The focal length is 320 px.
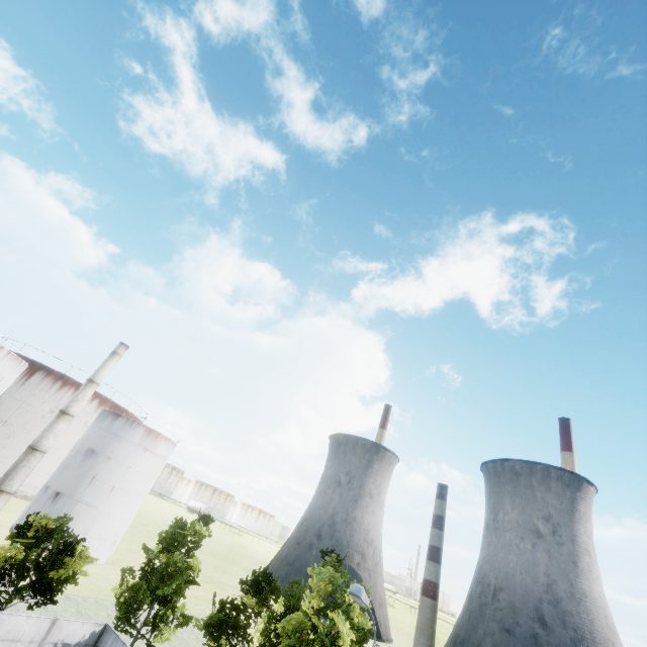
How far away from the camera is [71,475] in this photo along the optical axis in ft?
145

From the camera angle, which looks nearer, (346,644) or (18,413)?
(346,644)

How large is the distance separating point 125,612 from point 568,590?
78.7 metres

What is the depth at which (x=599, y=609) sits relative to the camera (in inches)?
2378

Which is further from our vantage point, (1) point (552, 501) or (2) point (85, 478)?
(1) point (552, 501)

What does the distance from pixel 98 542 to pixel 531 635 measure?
7320 cm

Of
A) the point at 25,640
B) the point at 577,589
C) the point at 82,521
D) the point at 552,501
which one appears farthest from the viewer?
the point at 552,501

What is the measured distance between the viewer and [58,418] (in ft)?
136

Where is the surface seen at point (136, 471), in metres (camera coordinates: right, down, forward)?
(-27.33, 21.70, 47.41)

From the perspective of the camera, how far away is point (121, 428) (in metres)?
48.0

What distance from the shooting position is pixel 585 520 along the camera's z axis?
70375 mm

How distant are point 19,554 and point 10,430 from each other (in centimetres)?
6624

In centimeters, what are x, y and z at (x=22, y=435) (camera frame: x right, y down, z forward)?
(-6084, 2260, 6544)

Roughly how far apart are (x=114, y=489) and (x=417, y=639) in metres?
77.6

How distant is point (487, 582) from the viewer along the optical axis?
67938 mm

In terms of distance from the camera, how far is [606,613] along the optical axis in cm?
6078

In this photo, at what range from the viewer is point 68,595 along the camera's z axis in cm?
3061

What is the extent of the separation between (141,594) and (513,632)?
72.0m

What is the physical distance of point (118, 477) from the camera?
4562cm

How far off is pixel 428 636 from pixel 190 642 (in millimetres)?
70002

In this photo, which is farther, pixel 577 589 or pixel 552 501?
pixel 552 501

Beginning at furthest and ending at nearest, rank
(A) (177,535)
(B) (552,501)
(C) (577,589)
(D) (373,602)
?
1. (D) (373,602)
2. (B) (552,501)
3. (C) (577,589)
4. (A) (177,535)

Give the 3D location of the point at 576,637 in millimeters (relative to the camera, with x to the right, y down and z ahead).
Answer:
(44009, 54550, 56219)
